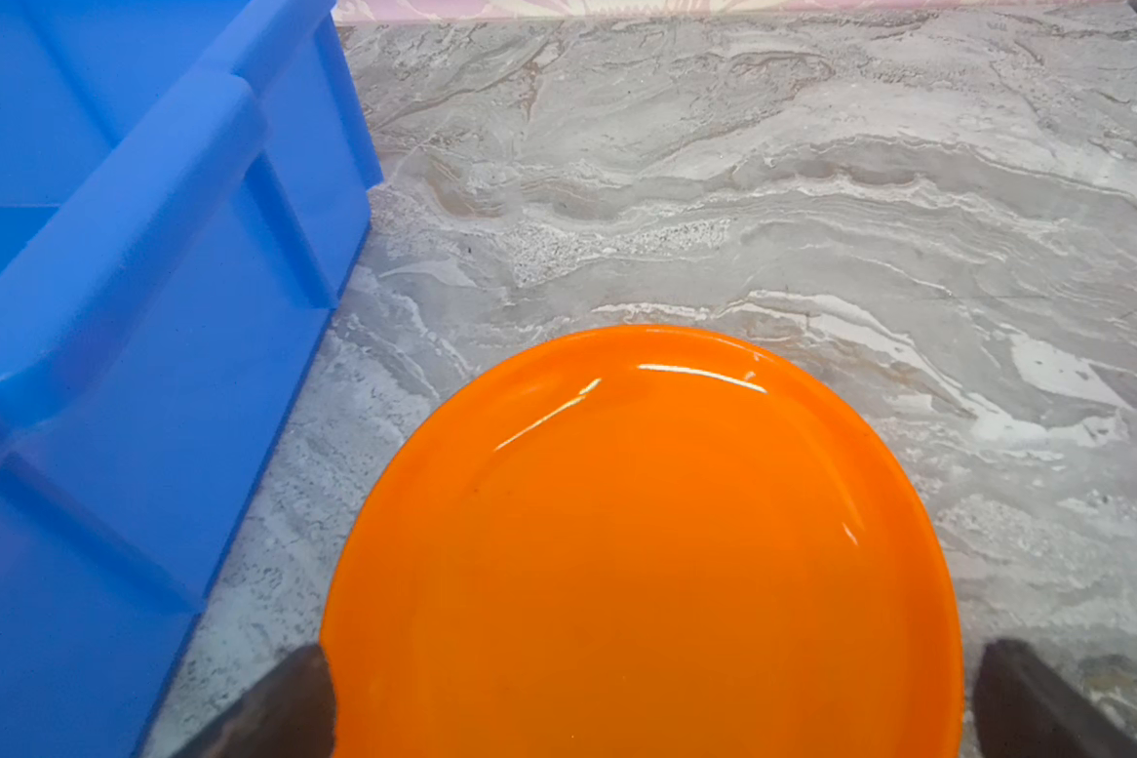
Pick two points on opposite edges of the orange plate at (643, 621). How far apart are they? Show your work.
Actual span ≈ 14.6 cm
Opposite edges: (326, 615), (957, 615)
Span in the image = 957 - 326 = 631 px
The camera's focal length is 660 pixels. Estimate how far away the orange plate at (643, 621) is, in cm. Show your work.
Depth = focal length × actual span / span in the image = 660 × 14.6 / 631 = 15.3 cm
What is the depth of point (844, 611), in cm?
16.2
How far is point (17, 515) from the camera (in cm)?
11.8
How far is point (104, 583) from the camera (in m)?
0.140
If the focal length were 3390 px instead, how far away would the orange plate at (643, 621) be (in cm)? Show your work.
Depth = focal length × actual span / span in the image = 3390 × 14.6 / 631 = 78.4 cm
